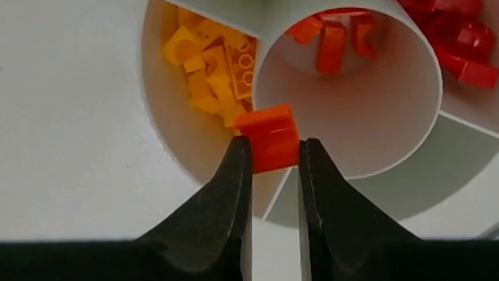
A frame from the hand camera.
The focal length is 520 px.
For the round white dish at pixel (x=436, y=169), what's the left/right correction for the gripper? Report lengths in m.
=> 0.067 m right.
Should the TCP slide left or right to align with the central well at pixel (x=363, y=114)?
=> Right.
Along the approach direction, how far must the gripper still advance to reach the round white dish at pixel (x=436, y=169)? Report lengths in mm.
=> Roughly 31 mm.
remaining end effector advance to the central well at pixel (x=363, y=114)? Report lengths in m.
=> Roughly 0.044 m.
